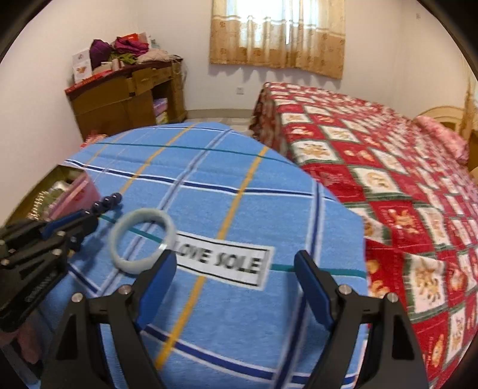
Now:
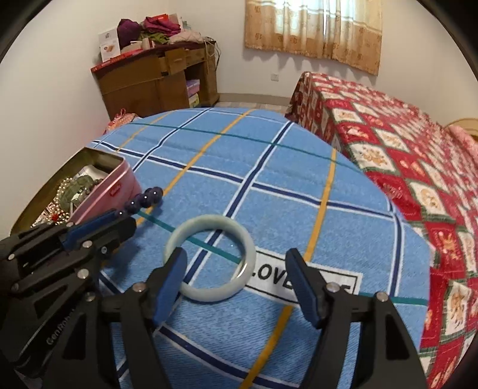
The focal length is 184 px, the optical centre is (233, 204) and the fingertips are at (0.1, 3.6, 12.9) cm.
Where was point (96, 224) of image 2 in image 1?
[67, 220]
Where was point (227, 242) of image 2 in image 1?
[158, 229]
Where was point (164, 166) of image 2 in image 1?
[117, 177]
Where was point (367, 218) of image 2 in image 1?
[282, 198]
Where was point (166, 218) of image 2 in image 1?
[114, 216]
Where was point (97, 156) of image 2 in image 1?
[68, 173]
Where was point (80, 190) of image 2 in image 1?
[53, 201]
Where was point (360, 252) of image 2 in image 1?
[271, 228]
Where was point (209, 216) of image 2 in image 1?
[143, 209]
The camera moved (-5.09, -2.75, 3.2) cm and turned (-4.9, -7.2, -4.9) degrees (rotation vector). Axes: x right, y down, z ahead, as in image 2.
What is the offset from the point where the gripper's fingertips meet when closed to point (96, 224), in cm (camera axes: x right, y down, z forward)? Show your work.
Match in image 1: (67, 220)
Lens distortion: too large to triangulate
Depth ≈ 11.2 cm
Right of the camera ≈ -10.6 cm
Down from the camera ≈ 1.6 cm
Offset = (right, down, depth) - fingertips = (-10.6, 1.6, 11.2) - (0.1, 3.6, 12.9) = (-10.7, -2.0, -1.7) cm
Is that point where the fingertips would close? no
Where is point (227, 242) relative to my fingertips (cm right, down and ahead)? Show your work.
Match in image 1: (158, 229)
Lens distortion: too large to triangulate
Depth ≈ 15.1 cm
Right of the camera = (x - centre x) × depth / focal length = (227 - 233) × 15.1 / 184 = -0.5 cm
Down from the camera = (y - centre y) × depth / focal length = (242 - 204) × 15.1 / 184 = 3.1 cm
Offset = (right, down, depth) - fingertips = (-0.5, 3.1, 15.1) - (0.1, 3.6, 12.9) = (-0.6, -0.5, 2.2) cm
Is that point where the fingertips would close? no
